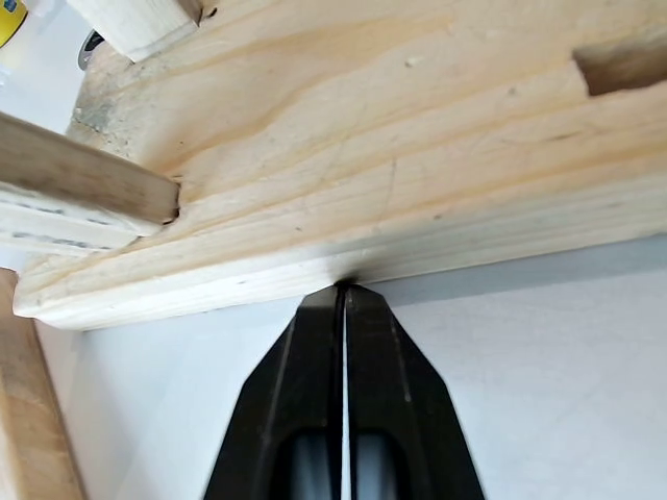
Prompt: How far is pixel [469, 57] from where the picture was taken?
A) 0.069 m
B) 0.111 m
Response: A

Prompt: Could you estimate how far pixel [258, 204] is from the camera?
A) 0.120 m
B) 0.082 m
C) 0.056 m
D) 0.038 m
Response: B

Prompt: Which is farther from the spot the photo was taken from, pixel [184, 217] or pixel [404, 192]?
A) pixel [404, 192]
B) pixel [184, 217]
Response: B

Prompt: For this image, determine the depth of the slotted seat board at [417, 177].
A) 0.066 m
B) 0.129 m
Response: A

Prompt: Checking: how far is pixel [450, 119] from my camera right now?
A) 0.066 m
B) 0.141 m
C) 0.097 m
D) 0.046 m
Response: A

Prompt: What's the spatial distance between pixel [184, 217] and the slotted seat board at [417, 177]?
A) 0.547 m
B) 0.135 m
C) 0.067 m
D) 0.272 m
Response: C

